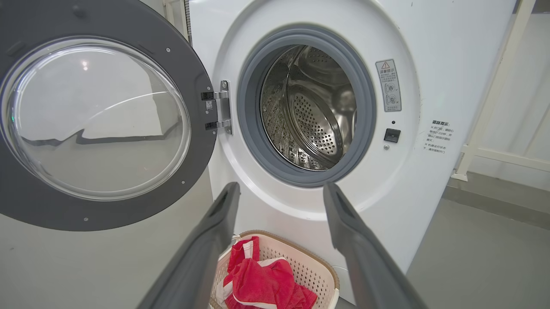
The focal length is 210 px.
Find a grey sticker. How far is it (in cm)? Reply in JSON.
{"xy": [386, 69], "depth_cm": 33.3}
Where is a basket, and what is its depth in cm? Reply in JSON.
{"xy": [316, 276], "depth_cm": 54.3}
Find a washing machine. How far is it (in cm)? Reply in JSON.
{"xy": [319, 91], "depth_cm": 77.7}
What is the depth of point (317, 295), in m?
0.551
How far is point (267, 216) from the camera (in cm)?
61.3
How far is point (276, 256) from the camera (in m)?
0.610
